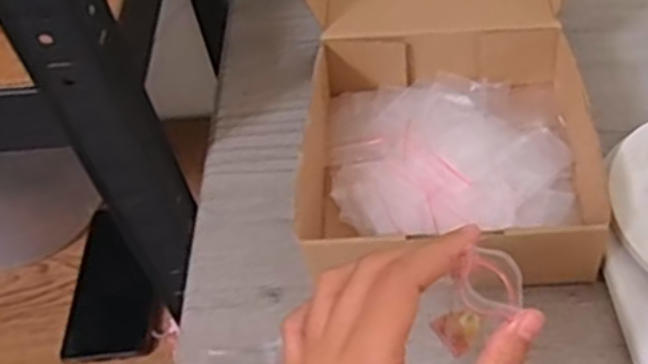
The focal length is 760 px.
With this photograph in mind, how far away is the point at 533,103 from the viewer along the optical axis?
1.610ft

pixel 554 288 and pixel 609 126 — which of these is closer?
pixel 554 288

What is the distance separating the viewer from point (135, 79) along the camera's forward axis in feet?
1.629

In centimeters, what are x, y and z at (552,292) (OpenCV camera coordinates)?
(12.8, 6.3, 42.1)

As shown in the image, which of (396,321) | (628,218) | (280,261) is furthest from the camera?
(280,261)

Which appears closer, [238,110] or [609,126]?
[609,126]

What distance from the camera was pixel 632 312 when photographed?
1.258ft

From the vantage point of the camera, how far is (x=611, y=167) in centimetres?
42.4

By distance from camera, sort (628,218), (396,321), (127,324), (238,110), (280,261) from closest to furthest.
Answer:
(396,321) < (628,218) < (280,261) < (238,110) < (127,324)

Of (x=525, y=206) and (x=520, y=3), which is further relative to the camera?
(x=520, y=3)

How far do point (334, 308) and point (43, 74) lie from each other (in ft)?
0.770

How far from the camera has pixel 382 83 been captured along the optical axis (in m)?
0.519

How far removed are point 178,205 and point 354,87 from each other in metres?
0.142

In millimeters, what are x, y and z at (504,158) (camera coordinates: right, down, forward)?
(109, -14, 454)

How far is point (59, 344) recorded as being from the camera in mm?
783

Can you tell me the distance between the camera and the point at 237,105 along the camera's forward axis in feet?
1.791

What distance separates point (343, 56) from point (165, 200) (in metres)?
0.151

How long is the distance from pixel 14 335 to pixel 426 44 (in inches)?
20.91

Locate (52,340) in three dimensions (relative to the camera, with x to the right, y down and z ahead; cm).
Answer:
(-25.3, 14.9, 78.9)

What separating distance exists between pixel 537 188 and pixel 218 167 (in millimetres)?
208

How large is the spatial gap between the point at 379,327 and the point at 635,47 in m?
0.372

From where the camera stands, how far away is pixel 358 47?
19.82 inches

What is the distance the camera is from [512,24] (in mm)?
486
